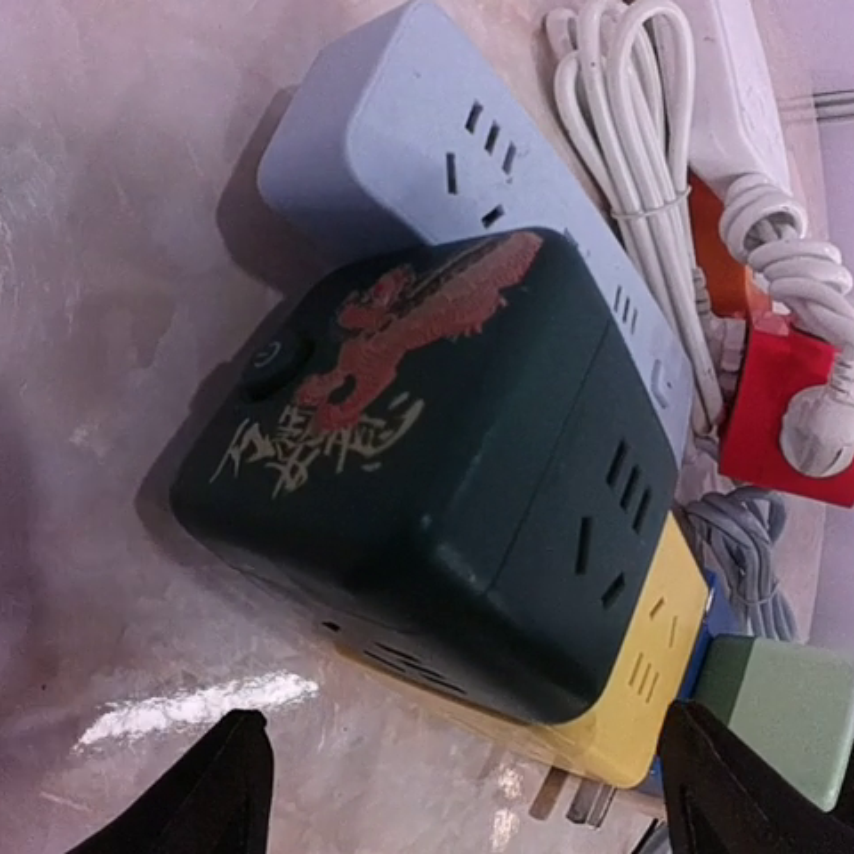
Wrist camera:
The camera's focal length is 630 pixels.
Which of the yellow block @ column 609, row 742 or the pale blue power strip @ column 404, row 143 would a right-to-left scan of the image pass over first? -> The yellow block
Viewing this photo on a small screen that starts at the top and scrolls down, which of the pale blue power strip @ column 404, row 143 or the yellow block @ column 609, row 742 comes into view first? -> The pale blue power strip
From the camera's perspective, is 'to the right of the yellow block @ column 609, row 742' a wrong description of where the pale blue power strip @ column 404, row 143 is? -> Yes
